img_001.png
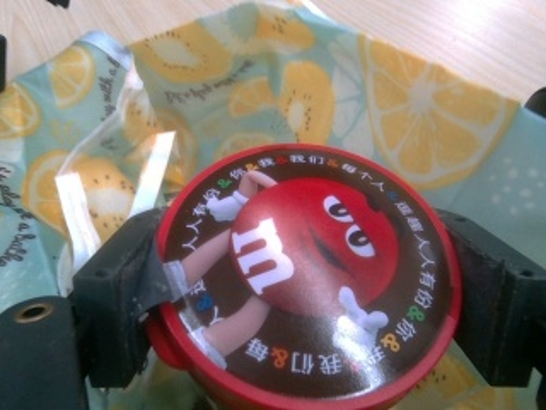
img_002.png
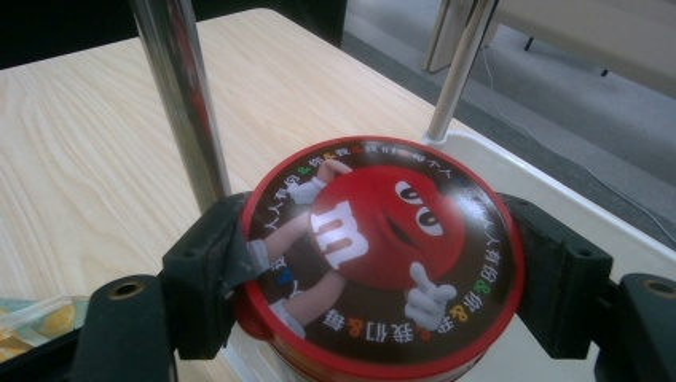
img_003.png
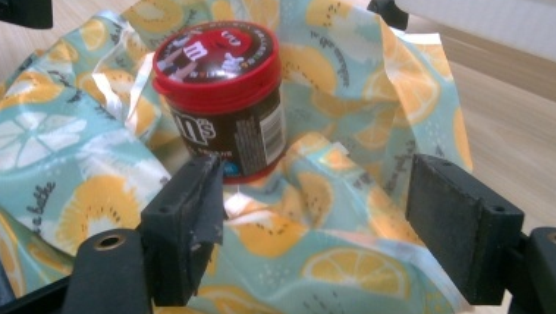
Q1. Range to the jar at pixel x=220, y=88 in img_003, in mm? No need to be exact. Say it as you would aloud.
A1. one hundred forty-two millimetres

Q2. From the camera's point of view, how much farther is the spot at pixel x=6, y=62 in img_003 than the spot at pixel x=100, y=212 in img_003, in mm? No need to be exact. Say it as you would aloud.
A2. one hundred ninety-eight millimetres

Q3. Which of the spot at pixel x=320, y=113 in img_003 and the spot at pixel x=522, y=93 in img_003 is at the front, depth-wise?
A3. the spot at pixel x=320, y=113 in img_003

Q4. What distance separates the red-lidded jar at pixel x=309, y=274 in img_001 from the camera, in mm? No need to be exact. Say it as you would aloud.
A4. seventy-five millimetres

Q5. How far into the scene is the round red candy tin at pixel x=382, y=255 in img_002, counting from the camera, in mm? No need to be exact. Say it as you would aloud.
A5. seventy-five millimetres

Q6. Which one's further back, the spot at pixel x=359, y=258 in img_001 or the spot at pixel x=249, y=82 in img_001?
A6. the spot at pixel x=249, y=82 in img_001

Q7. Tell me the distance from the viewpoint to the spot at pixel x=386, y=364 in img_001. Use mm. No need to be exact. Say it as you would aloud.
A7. sixty-eight millimetres

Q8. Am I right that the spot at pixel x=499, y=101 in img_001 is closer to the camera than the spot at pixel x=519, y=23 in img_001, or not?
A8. yes

